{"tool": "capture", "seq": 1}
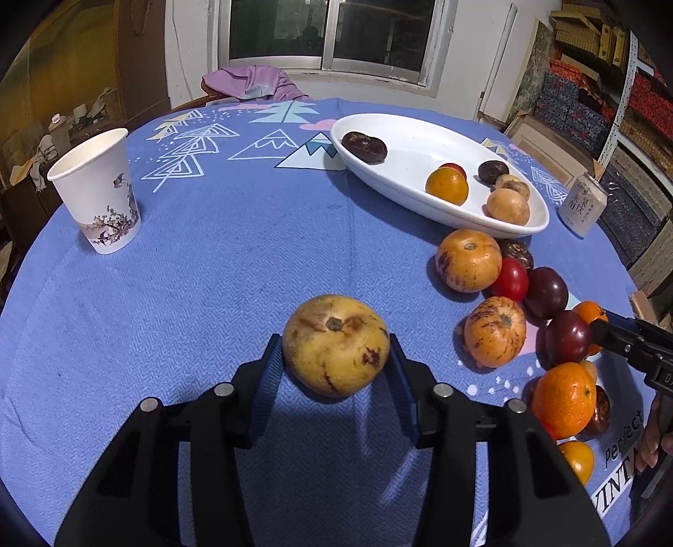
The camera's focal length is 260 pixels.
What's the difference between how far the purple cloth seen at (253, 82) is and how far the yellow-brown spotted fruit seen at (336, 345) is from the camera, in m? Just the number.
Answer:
0.648
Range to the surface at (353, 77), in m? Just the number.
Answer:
1.008
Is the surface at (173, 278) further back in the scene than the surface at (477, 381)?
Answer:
Yes
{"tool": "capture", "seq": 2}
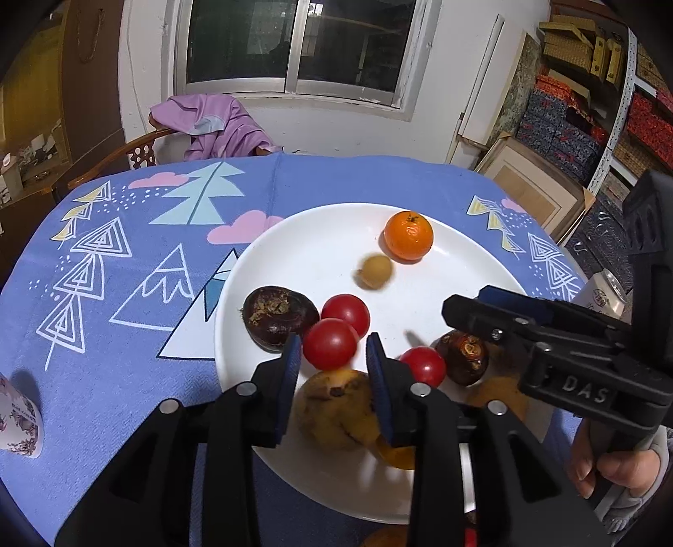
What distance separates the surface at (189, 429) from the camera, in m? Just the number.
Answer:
0.062
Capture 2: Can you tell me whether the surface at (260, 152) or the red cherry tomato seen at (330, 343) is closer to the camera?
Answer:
red cherry tomato seen at (330, 343)
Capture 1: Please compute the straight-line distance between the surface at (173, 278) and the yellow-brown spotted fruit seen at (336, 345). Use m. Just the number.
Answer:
0.119
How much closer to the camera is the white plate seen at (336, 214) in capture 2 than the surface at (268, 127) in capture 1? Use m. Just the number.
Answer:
0.081
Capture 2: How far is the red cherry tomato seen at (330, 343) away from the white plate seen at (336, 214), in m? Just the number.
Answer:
0.133
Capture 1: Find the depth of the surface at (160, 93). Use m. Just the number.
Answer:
0.770
